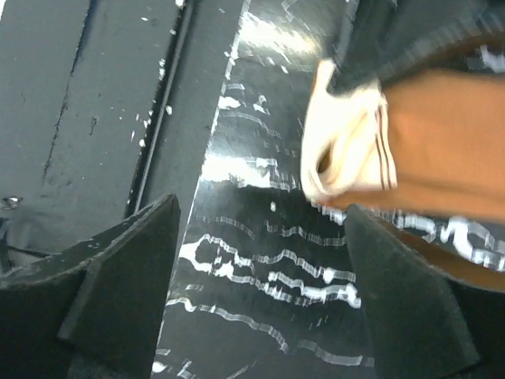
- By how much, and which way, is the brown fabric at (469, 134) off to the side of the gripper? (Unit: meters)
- Right by 0.128m
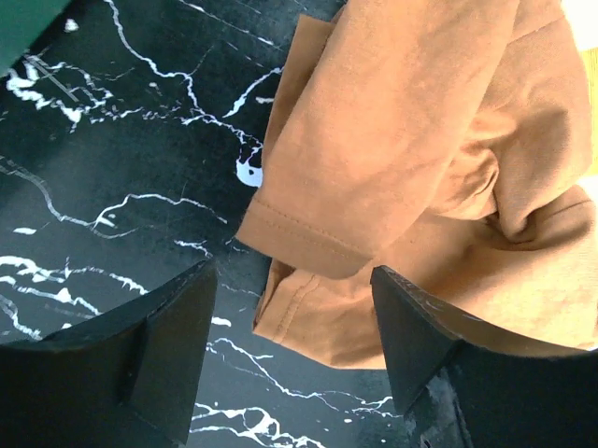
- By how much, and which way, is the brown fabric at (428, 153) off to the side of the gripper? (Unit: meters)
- Right by 0.047m
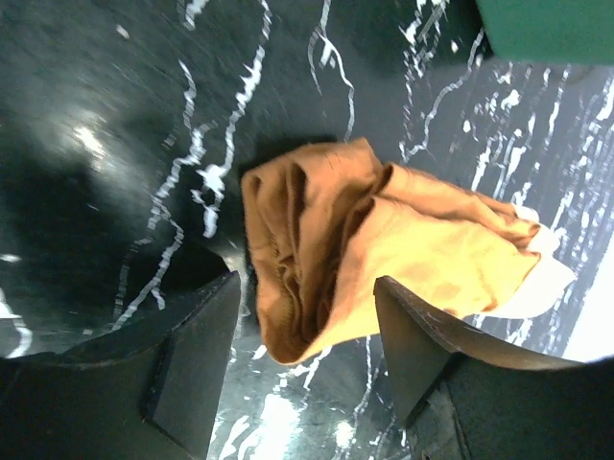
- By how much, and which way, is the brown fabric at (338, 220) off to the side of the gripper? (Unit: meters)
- Right by 0.013m
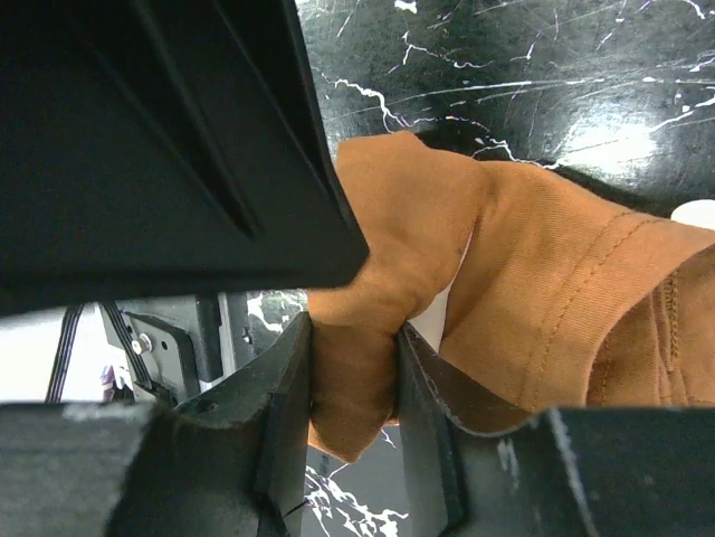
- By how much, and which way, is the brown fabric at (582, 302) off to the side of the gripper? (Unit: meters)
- Right by 0.054m
